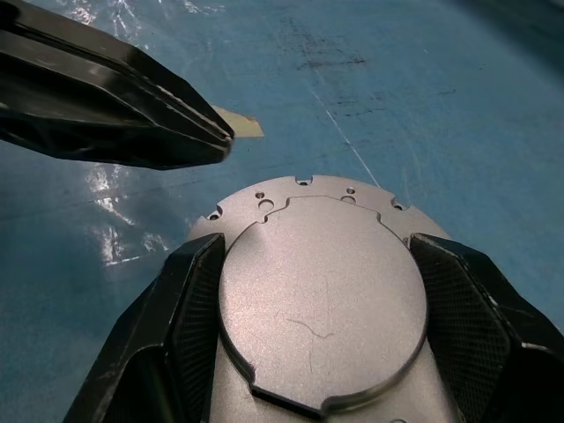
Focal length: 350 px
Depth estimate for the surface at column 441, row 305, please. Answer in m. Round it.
around 0.08 m

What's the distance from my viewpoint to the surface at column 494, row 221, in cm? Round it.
around 18 cm

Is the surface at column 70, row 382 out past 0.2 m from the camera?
no

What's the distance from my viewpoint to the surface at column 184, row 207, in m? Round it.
around 0.16 m

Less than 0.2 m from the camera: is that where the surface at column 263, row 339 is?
yes

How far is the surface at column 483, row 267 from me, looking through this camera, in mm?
around 75 mm

